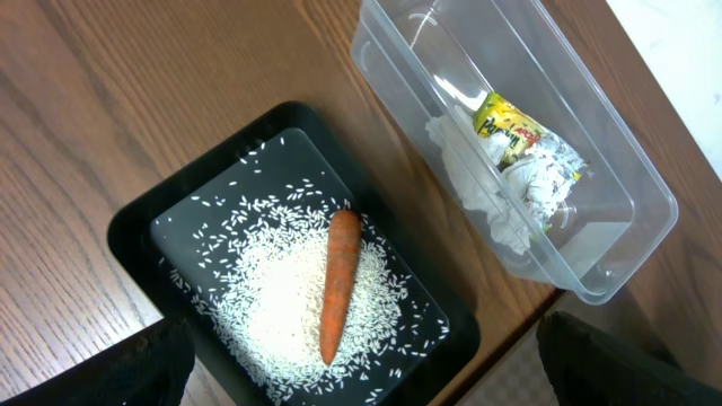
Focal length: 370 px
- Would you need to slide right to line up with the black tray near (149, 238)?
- no
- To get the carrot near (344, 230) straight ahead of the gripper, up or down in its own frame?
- down
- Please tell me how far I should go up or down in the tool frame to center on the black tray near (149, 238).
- down 8.4 cm
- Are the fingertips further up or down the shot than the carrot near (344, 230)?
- down
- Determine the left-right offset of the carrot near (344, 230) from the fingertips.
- left 1.5 cm
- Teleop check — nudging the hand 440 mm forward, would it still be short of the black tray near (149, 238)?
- no
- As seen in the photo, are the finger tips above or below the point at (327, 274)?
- below
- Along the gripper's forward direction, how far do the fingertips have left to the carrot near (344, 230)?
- 19.8 cm
